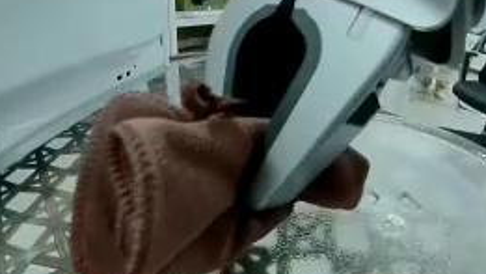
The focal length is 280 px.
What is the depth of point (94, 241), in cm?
10.6
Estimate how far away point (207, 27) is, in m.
2.600
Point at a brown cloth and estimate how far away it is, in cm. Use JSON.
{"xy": [164, 174], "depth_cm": 10.5}
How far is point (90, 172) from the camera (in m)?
0.110
